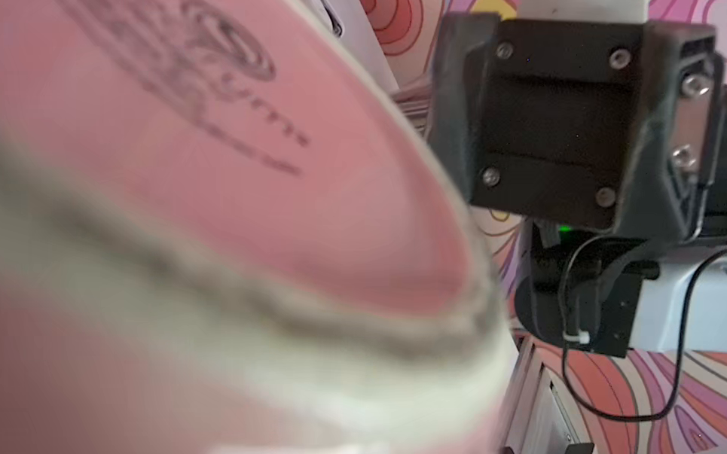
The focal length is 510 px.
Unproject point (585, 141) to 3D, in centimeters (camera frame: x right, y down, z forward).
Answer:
(7.9, -2.9, 17.7)

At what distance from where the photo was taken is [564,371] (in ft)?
2.45

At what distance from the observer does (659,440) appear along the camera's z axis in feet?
2.35

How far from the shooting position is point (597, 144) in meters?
0.18

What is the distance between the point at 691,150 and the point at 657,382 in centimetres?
63.7

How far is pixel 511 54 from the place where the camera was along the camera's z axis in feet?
0.61

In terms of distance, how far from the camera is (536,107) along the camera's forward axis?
0.18 metres

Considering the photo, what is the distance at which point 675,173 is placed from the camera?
15.9 centimetres

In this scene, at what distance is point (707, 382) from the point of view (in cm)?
66.4

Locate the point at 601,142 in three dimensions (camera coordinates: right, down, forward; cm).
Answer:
(8.4, -2.8, 17.6)

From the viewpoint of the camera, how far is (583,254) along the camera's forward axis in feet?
0.86

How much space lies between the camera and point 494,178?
18.9 cm

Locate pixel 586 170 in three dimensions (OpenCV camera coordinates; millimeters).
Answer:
(79, -19, 177)
